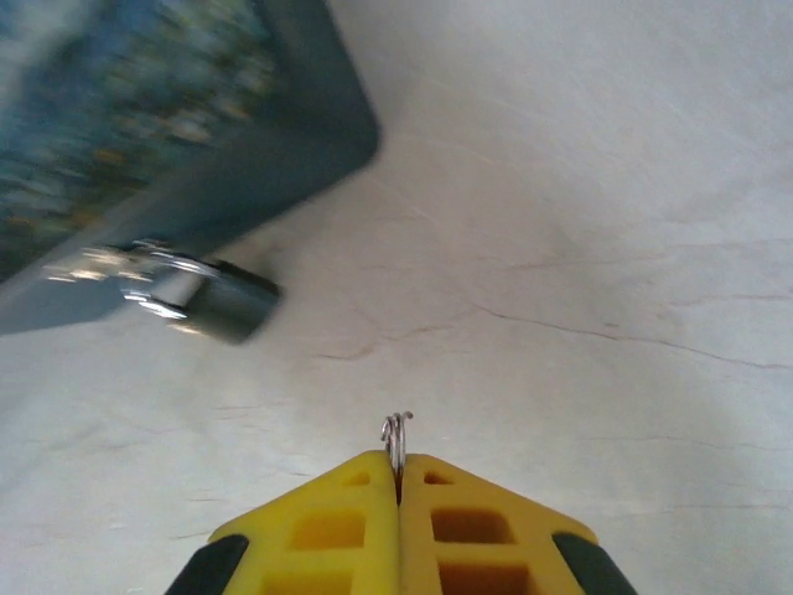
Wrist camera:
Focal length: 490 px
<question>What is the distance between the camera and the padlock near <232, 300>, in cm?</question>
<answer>about 17.5 centimeters</answer>
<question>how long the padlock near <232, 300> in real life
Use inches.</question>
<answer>about 2.0 inches</answer>
